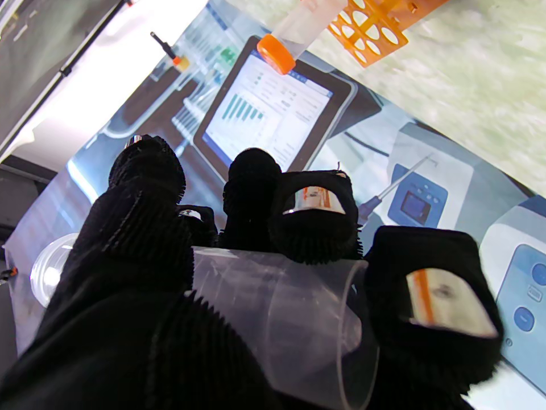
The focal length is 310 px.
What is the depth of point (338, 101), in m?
0.737
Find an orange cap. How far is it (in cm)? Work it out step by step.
Position in the image: (274, 53)
Endpoints: (261, 39), (290, 69)
Size in the image = sqrt((290 - 261)^2 + (69 - 39)^2) = 42 px
Actual size: about 3.3 cm
Distance = focal length * actual size / size in the image = 310 * 3.3 / 42 = 24.4 cm
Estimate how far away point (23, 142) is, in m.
1.357
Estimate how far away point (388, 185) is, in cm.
61.5
